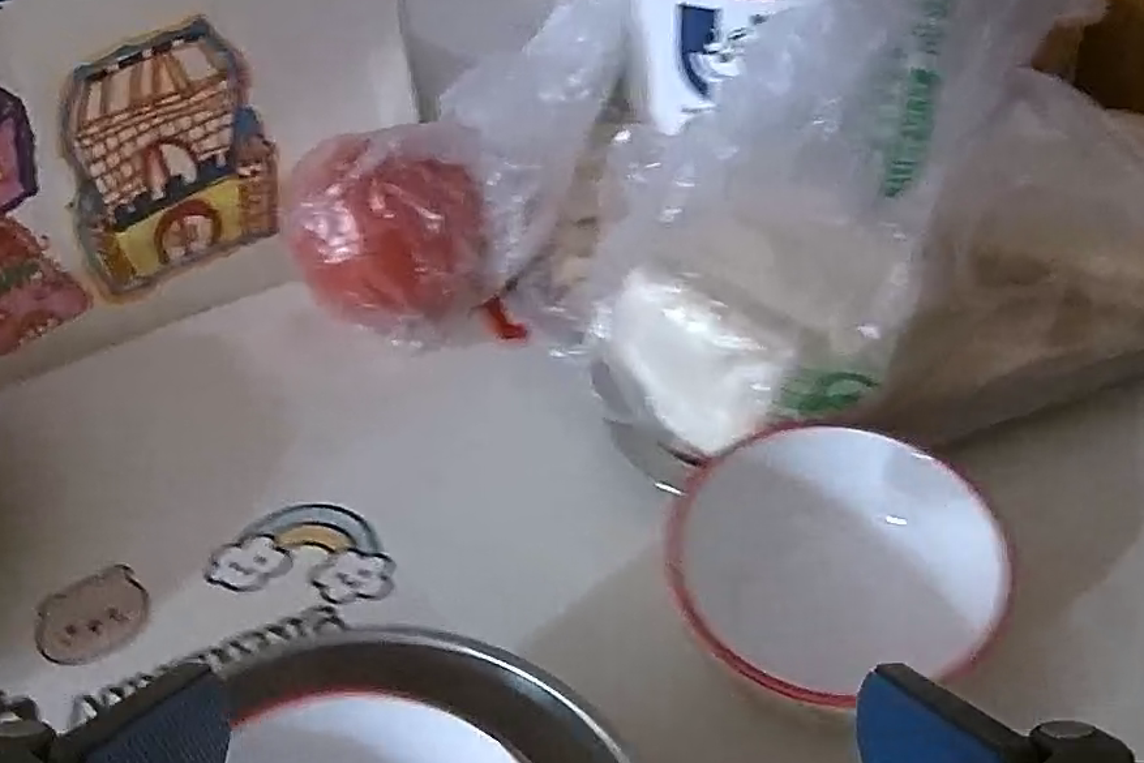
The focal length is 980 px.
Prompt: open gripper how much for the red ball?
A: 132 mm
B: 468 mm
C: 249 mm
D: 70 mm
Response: D: 70 mm

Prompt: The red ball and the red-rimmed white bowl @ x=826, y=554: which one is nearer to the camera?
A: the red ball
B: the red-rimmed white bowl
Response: B: the red-rimmed white bowl

